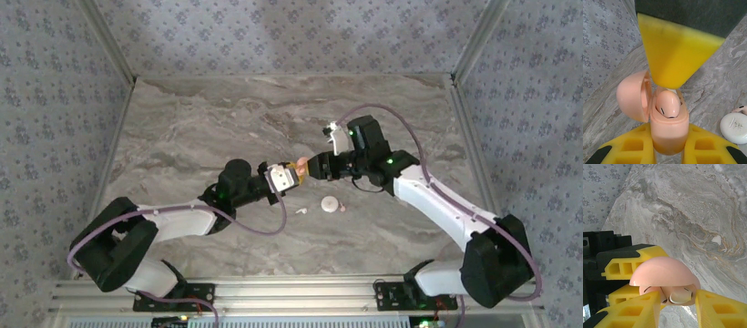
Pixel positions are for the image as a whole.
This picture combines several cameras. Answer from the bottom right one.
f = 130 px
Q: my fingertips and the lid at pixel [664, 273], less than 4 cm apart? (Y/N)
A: Y
